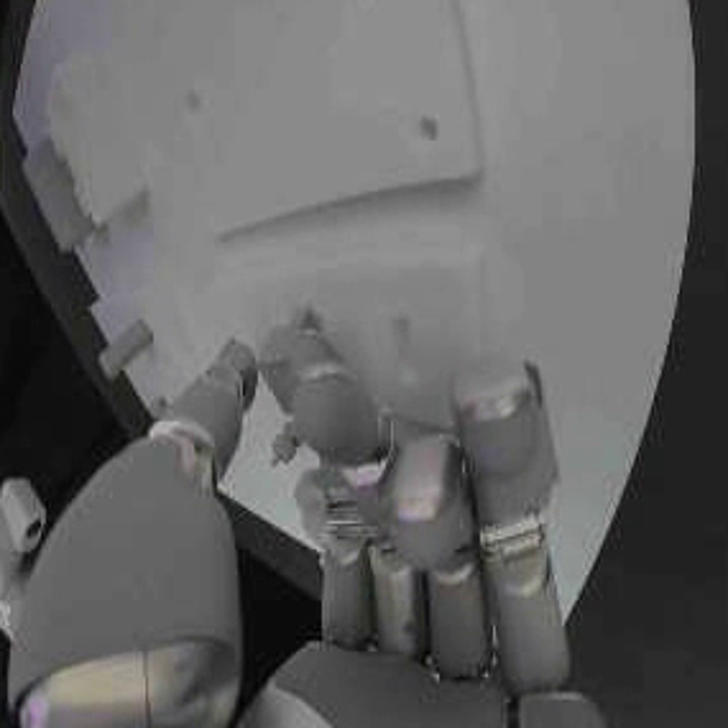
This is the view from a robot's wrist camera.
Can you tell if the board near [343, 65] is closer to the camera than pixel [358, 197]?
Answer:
yes
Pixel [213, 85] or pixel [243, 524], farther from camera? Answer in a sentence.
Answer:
Between pixel [213, 85] and pixel [243, 524], the greater distance from the camera belongs to pixel [243, 524].
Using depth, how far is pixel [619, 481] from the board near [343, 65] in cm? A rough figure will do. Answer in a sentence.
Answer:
The straight-line distance between pixel [619, 481] and the board near [343, 65] is 13 cm.
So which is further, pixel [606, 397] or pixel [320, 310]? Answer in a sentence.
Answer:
Between pixel [606, 397] and pixel [320, 310], the more distant from the lens is pixel [320, 310].
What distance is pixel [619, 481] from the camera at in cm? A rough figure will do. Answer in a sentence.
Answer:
The camera's distance to pixel [619, 481] comes out to 10 cm.
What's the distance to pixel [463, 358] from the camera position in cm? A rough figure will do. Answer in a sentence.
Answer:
The z-distance from the camera to pixel [463, 358] is 10 cm.
